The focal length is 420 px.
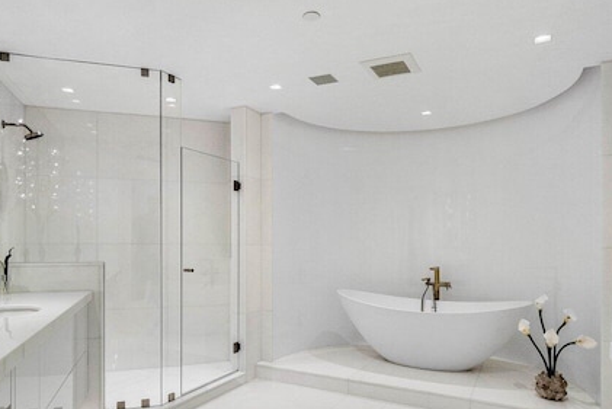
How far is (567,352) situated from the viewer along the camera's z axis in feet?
11.1

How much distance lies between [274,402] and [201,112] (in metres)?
2.63

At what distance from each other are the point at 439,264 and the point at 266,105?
2.38 meters

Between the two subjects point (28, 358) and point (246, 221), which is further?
point (246, 221)

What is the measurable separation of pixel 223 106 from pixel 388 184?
1.96 metres

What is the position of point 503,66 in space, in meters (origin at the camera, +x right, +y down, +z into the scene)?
(1.31, -0.90, 2.87)

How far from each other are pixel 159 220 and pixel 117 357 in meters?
1.13

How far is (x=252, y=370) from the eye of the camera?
3.71m

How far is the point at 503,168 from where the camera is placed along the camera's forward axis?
4124mm

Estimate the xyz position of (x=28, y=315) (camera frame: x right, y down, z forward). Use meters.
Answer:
(-1.32, 0.53, 1.97)

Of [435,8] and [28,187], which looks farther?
[28,187]

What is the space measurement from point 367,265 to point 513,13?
9.52 ft

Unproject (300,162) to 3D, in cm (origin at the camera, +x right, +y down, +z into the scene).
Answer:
(-6, -42, 433)

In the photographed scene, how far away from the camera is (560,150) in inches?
144

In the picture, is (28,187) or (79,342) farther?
(28,187)

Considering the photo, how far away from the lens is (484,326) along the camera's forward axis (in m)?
3.32

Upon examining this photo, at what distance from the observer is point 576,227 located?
3.39 metres

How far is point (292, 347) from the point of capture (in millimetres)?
4103

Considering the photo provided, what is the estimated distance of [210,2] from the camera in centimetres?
221

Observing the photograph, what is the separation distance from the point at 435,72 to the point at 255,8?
4.46ft

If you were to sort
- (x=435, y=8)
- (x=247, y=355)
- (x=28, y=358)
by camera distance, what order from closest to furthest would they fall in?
(x=28, y=358) < (x=435, y=8) < (x=247, y=355)

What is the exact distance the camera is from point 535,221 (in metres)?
3.87

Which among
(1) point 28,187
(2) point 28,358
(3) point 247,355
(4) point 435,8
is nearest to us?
(2) point 28,358
